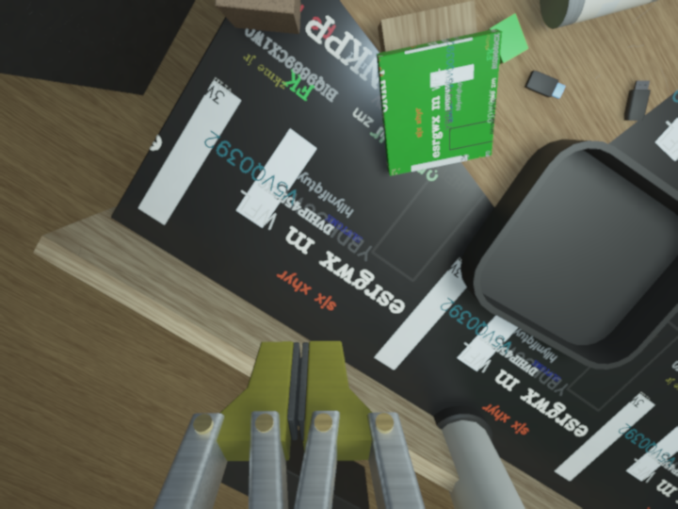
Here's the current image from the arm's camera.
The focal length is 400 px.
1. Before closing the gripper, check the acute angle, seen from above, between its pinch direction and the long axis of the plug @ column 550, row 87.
19 degrees
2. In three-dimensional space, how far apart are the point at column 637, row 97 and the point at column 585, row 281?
21.4 centimetres
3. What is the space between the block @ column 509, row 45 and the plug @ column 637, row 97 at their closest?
12.8 centimetres
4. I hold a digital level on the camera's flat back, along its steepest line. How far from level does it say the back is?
18 degrees
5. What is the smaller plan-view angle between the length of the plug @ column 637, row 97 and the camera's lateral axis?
90 degrees
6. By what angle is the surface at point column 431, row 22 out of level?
0 degrees
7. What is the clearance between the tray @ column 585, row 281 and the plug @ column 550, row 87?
4.4 centimetres
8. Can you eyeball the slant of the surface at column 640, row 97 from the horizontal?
0 degrees
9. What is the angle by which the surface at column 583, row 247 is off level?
0 degrees
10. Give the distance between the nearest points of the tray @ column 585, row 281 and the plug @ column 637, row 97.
4.0 centimetres
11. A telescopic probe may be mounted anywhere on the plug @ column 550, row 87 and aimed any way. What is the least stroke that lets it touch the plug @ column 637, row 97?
7.3 centimetres
